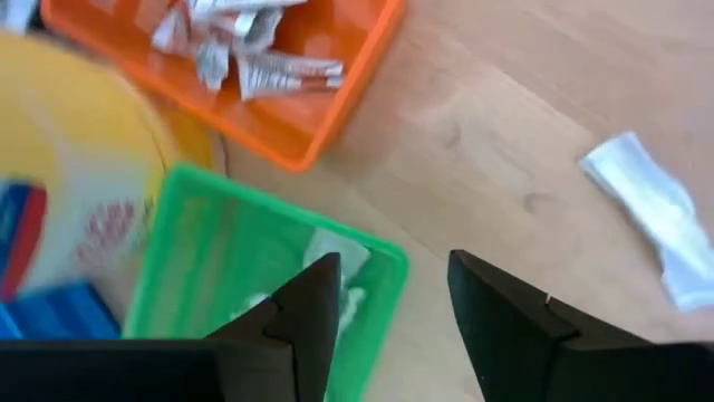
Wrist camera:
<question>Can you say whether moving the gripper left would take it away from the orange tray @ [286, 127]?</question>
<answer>No</answer>
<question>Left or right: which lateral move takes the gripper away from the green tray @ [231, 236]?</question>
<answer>Right</answer>
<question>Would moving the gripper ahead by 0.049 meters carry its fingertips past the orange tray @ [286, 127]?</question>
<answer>No</answer>
